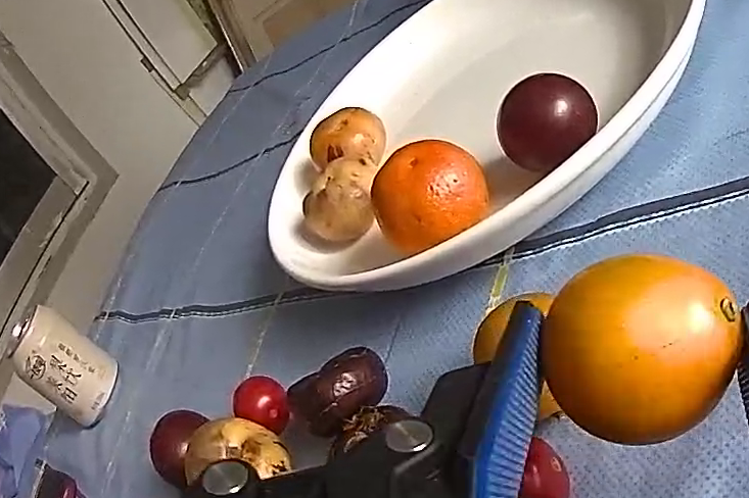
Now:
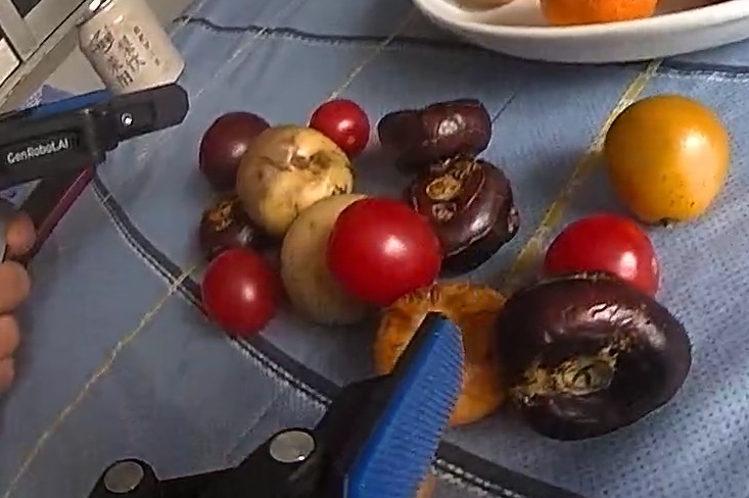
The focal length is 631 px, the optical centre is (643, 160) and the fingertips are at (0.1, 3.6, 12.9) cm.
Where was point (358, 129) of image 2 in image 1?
[276, 401]
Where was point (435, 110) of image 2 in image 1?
[329, 371]
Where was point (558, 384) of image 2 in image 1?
out of view
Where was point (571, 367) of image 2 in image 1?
out of view
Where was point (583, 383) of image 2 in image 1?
out of view
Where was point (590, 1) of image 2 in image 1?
[422, 223]
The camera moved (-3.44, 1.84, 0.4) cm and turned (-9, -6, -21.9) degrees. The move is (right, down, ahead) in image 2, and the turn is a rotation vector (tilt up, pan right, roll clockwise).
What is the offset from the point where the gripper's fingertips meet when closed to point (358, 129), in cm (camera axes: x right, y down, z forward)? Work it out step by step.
Same point in image 1: (276, 401)
Lens distortion: too large to triangulate
Estimated depth: about 24.3 cm
Right of the camera: about -11.8 cm
Down from the camera: about -1.3 cm
From the fingertips = (right, down, depth) - fingertips = (-11.8, -1.3, 24.3) - (0.1, 3.6, 12.9) = (-11.9, -4.9, 11.4) cm
Is that point where the fingertips would close? no
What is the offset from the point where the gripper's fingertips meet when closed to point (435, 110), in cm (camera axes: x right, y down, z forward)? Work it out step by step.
Same point in image 1: (329, 371)
Lens distortion: too large to triangulate
Estimated depth: about 20.7 cm
Right of the camera: about -7.1 cm
Down from the camera: about -1.7 cm
From the fingertips = (right, down, depth) - fingertips = (-7.1, -1.7, 20.7) - (0.1, 3.6, 12.9) = (-7.2, -5.3, 7.8) cm
Is that point where the fingertips would close? no
